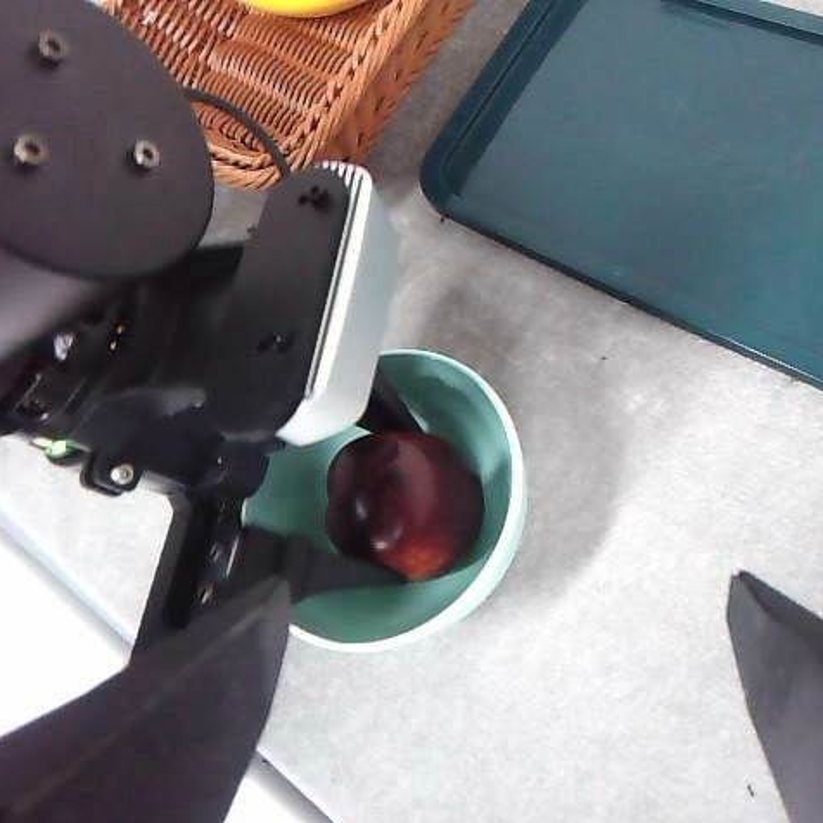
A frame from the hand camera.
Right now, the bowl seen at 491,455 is 20.9 centimeters from the gripper tips.
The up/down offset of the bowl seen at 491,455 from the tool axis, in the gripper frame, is 6.5 centimeters down.
